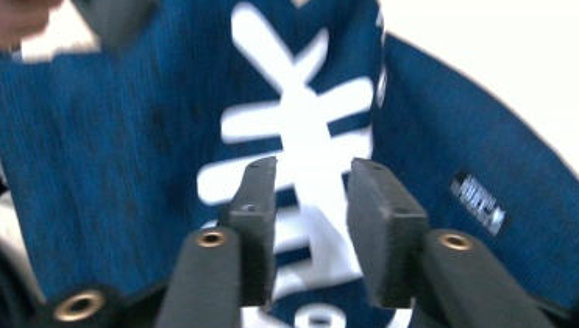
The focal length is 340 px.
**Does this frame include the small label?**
Yes

